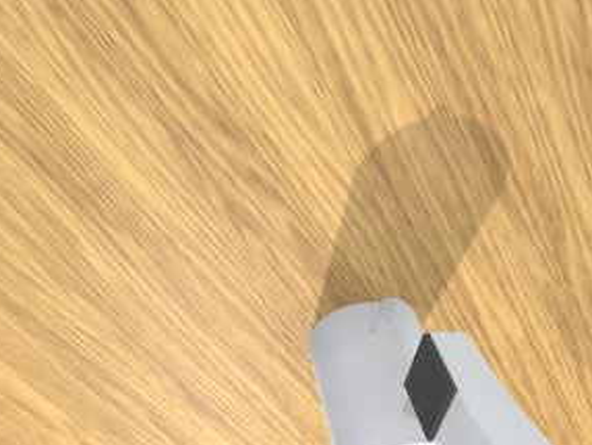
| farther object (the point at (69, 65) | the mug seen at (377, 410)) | The mug seen at (377, 410). |
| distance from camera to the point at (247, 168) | 11.2 inches. |
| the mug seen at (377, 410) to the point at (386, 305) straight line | 2.1 inches. |
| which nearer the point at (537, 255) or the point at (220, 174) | The point at (220, 174). |
